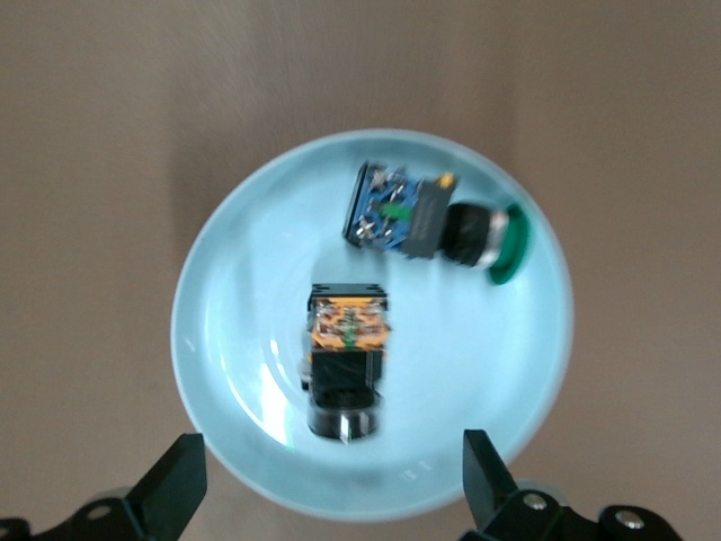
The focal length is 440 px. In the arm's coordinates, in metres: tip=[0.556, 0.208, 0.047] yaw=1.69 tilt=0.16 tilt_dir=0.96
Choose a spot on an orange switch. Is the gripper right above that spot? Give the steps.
Orange switch: at (347, 363)
Going straight down, the gripper lands at: (332, 402)
Gap right in the picture ≈ 0.008 m
Gap up in the picture ≈ 0.017 m
Picture right, in the arm's axes = (cos(yaw), sin(yaw)) = (cos(1.69), sin(1.69)) = (-0.119, 0.993)
Picture up, in the arm's axes = (-sin(yaw), cos(yaw)) = (-0.993, -0.119)
Move = gap right × picture right + gap up × picture up = 0.008 × (-0.119, 0.993) + 0.017 × (-0.993, -0.119) = (-0.018, 0.006) m
Goal = tip + move = (0.556, 0.208) + (-0.018, 0.006) = (0.538, 0.214) m
Length of the move = √((-0.018)² + 0.006²) = 0.019 m
Lined up (within 0.02 m)? 0.019 < 0.02, so yes
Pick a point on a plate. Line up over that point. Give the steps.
Plate: at (242, 283)
Going straight down, the gripper lands at: (332, 402)
Gap right in the picture ≈ -0.038 m
Gap up in the picture ≈ 0.051 m
Picture right, in the arm's axes = (cos(yaw), sin(yaw)) = (cos(1.69), sin(1.69)) = (-0.119, 0.993)
Picture up, in the arm's axes = (-sin(yaw), cos(yaw)) = (-0.993, -0.119)
Move = gap right × picture right + gap up × picture up = -0.038 × (-0.119, 0.993) + 0.051 × (-0.993, -0.119) = (-0.046, -0.044) m
Goal = tip + move = (0.556, 0.208) + (-0.046, -0.044) = (0.510, 0.164) m
Length of the move = √((-0.046)² + (-0.044)²) = 0.064 m
Lined up before moving (within 0.02 m)? 0.064 ≥ 0.02, so no
